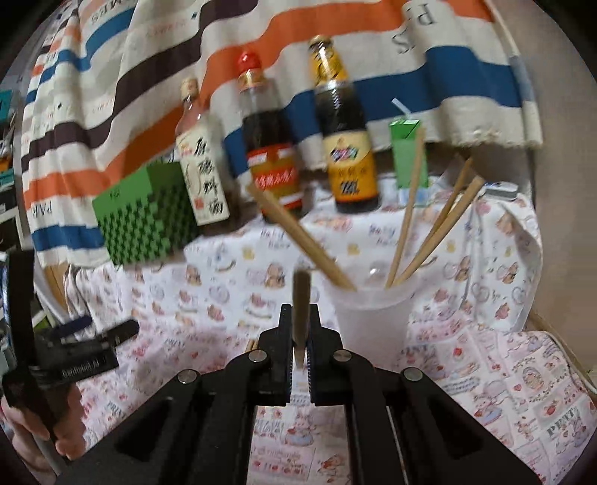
1. Distance from camera to the green drink carton at (407, 153): does it exceed 40 centimeters?
[A] No
[B] Yes
[A]
2. how far away is the translucent plastic cup at (369, 321) from the camera in this shot
[A] 6.8 centimeters
[B] 11.5 centimeters
[C] 19.7 centimeters
[D] 33.6 centimeters
[C]
3. Say how far the translucent plastic cup at (369, 321) is from the spot at (453, 173).
[A] 17.5 centimeters
[B] 28.1 centimeters
[C] 45.2 centimeters
[B]
4. i need the depth for the green-and-black checkered box at (146, 220)
[A] 27.1 centimeters
[B] 46.6 centimeters
[A]
5. Depth to the spot at (453, 173), please.
[A] 29.2 centimeters
[B] 111.5 centimeters
[C] 217.9 centimeters
[D] 57.1 centimeters
[A]
6. Distance, the green drink carton at (407, 153) to the spot at (256, 140)?
[A] 4.1 centimeters
[B] 1.9 centimeters
[C] 8.8 centimeters
[D] 18.7 centimeters
[D]
7. Let me check the distance from the green-and-black checkered box at (146, 220) to the spot at (359, 90).
[A] 65.1 centimeters
[B] 35.0 centimeters
[B]
8. How far apart, point to point, are the spot at (266, 340) and the spot at (188, 225)?
[A] 18.4 centimeters
[B] 29.2 centimeters
[C] 46.5 centimeters
[D] 74.0 centimeters
[B]
